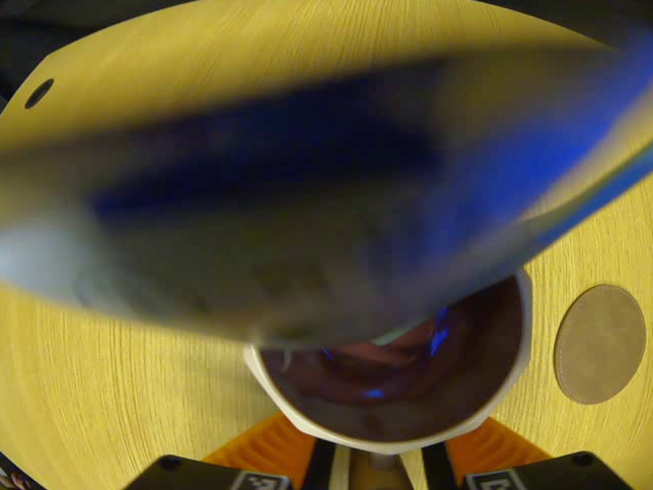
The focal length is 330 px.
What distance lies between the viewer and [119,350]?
0.163m

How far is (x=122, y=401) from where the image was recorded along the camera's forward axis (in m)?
0.155

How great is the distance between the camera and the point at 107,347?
0.163 metres

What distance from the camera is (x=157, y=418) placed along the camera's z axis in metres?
0.152

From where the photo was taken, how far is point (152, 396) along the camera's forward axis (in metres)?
0.156

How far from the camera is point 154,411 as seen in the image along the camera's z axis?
15.4cm

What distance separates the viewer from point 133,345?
0.163 metres

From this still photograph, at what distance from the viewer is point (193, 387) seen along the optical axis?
0.156m

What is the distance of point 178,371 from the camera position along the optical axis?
0.158 metres
